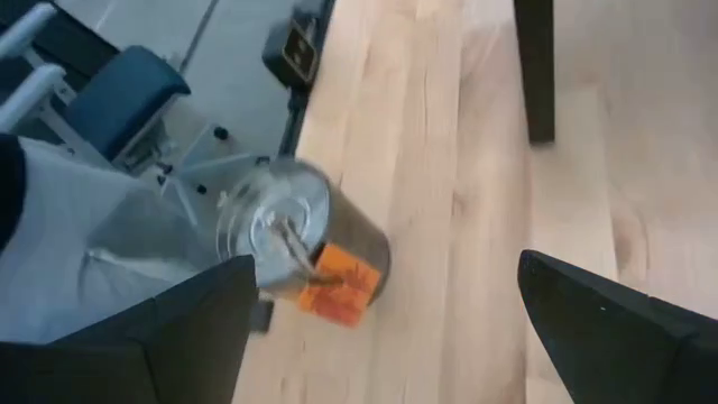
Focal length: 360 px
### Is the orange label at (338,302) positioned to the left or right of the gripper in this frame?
left

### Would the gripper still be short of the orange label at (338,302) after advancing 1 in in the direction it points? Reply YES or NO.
YES

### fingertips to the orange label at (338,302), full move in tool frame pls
0.8 in to the left / 2.4 in down / 2.7 in forward

